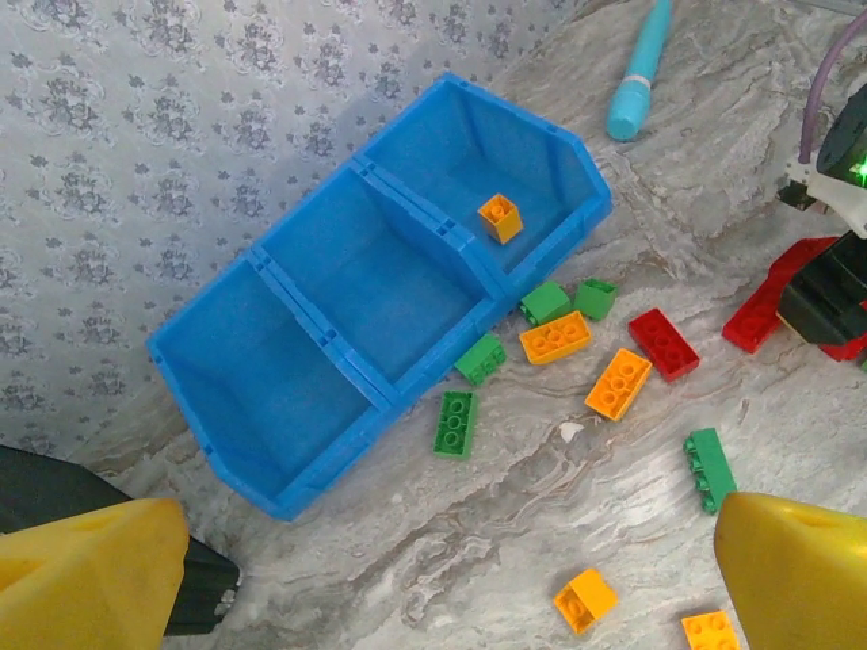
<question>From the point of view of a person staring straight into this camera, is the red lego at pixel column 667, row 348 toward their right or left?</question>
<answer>left</answer>
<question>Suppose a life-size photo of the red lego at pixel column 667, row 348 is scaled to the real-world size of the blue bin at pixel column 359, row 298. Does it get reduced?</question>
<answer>no</answer>
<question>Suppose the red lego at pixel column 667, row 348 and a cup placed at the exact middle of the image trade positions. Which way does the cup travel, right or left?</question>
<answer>right</answer>
